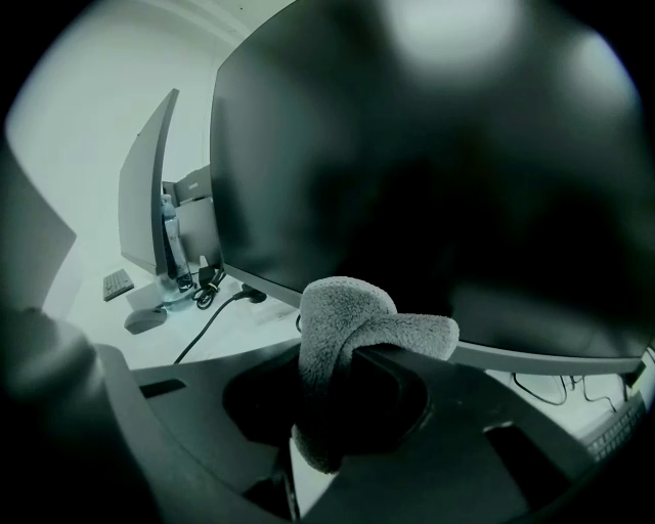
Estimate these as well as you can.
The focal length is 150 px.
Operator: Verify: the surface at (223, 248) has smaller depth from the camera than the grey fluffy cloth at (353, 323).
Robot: No
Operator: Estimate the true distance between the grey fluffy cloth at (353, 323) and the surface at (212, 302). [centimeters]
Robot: The direct distance between the grey fluffy cloth at (353, 323) and the surface at (212, 302) works out to 38 cm.
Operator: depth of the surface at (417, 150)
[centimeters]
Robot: The depth of the surface at (417, 150) is 6 cm.
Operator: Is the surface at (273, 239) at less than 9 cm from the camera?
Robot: No
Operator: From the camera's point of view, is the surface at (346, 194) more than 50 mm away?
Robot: Yes
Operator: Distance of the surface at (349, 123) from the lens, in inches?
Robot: The depth of the surface at (349, 123) is 3 in.
